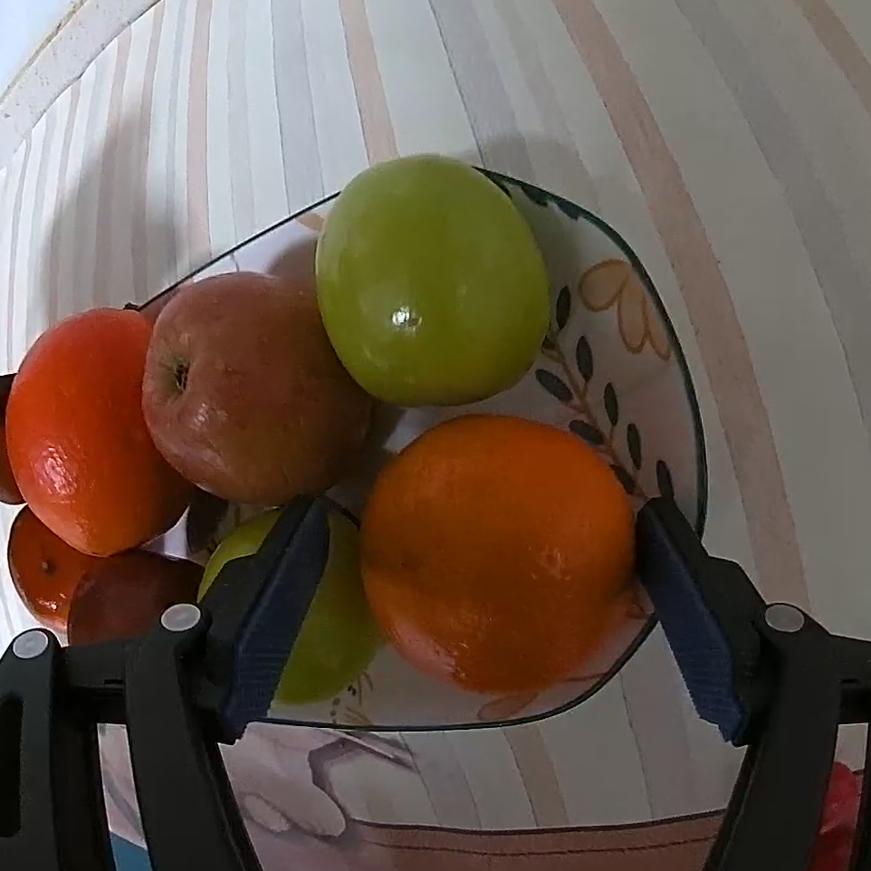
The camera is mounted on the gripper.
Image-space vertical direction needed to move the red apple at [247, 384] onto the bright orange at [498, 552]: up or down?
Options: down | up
down
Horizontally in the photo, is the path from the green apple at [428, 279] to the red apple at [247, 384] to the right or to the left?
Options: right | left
left
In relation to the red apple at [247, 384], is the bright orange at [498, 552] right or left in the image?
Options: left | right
right
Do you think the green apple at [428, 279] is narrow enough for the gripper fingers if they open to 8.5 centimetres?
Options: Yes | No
Yes
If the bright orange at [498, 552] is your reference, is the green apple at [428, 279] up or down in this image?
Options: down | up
up
